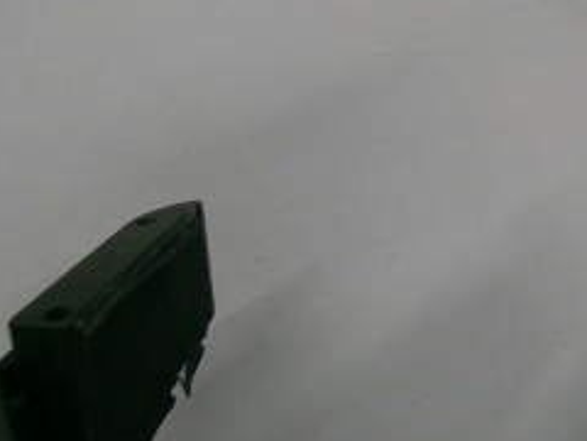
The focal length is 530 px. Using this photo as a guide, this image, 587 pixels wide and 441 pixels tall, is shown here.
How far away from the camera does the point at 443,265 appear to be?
124mm

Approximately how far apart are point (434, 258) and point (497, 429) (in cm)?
4.0

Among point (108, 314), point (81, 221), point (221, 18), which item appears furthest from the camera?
point (221, 18)

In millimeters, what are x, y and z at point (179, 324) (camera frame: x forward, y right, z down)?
(85, -17, 16)

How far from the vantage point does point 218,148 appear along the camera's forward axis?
0.147 m

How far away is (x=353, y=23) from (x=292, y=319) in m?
0.099

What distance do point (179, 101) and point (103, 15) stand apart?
0.047 metres

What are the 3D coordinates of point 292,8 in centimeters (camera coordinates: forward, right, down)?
(17.3, 0.0, -6.9)

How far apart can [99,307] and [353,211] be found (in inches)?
3.05

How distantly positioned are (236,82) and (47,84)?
0.175ft

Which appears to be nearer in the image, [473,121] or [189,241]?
[189,241]

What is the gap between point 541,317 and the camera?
0.115 meters

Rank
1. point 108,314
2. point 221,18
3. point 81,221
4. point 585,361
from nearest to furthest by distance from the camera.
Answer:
1. point 108,314
2. point 585,361
3. point 81,221
4. point 221,18

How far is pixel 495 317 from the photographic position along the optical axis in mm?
116

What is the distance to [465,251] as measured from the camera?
12.5 centimetres

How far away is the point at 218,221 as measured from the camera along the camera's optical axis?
5.36 inches

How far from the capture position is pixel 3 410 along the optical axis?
0.193 feet

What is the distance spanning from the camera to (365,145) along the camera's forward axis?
0.470 ft

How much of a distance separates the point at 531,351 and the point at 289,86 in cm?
9.7

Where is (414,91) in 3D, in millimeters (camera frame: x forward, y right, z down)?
(151, 36, -38)

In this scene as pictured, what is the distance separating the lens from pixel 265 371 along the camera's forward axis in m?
0.117

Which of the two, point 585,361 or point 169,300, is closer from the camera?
point 169,300

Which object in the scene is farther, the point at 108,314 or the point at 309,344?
the point at 309,344
